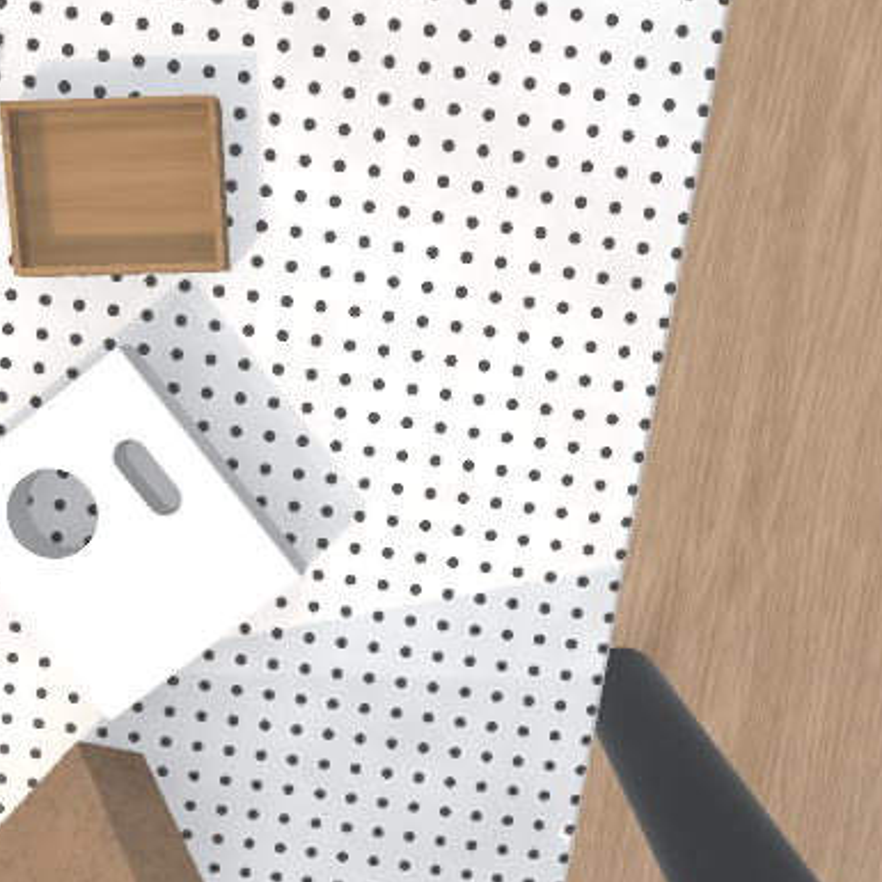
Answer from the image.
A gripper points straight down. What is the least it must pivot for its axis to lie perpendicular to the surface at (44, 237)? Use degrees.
0

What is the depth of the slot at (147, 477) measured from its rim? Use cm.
1.5

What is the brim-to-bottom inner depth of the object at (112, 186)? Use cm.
0.8

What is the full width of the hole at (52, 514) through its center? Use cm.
2.9

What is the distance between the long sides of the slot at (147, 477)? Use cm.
1.1

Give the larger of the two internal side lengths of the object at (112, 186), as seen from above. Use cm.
6.2

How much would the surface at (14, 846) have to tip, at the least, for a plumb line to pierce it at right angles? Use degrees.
44

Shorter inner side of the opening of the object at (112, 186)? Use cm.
4.8

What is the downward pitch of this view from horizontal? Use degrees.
84

